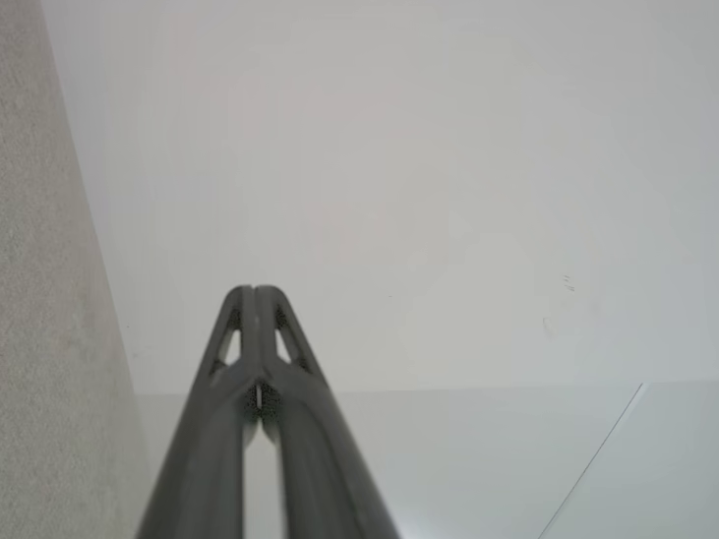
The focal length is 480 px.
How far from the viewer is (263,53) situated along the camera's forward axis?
0.492m

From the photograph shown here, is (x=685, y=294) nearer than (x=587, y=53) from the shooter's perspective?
No

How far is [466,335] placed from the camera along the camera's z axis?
0.778 m

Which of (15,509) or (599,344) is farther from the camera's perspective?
(599,344)

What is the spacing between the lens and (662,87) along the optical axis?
1.767 ft

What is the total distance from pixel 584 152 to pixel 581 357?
0.366 meters

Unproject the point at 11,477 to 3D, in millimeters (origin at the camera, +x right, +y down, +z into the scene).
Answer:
(-186, 115, 237)

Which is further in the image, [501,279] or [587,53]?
[501,279]

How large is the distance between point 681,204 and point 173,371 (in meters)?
0.752

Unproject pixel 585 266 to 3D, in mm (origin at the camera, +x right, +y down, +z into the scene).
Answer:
(291, -8, 702)

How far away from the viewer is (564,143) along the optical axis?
57.5cm

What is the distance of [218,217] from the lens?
0.610 metres

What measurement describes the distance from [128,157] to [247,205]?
0.523 ft

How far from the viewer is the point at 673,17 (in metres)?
0.492

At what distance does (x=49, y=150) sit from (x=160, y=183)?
0.958 feet

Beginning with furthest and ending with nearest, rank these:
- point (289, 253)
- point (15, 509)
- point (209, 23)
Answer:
point (289, 253)
point (209, 23)
point (15, 509)

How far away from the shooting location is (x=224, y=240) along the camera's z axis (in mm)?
633

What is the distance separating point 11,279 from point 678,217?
2.345 feet

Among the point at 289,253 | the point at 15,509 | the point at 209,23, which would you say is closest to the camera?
the point at 15,509

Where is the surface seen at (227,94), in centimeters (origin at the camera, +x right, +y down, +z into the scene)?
(-14.6, -19.8, 51.3)

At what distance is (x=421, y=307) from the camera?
28.94 inches

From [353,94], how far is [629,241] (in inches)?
15.86

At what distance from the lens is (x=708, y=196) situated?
64.0 cm
